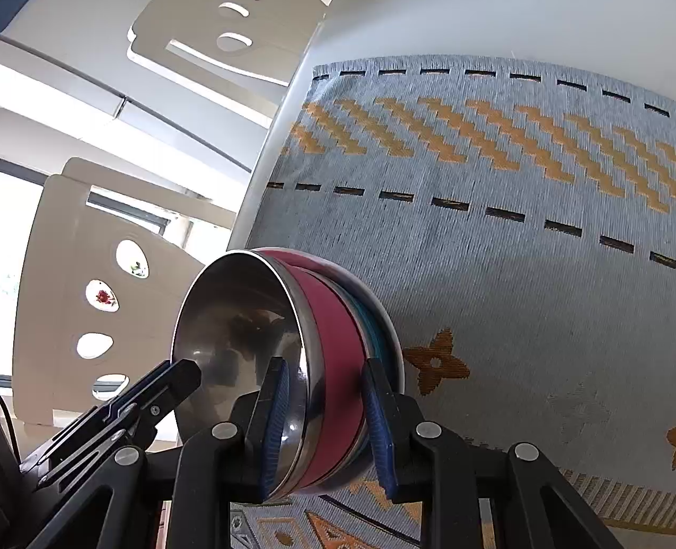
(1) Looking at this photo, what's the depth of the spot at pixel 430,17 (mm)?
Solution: 245 mm
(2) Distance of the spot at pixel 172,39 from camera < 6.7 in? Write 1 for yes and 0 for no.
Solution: 0
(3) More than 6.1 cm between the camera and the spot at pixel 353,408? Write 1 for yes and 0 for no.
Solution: 1
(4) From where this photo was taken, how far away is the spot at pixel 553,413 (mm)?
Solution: 148 mm
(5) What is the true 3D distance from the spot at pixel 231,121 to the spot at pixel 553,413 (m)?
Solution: 0.984 m
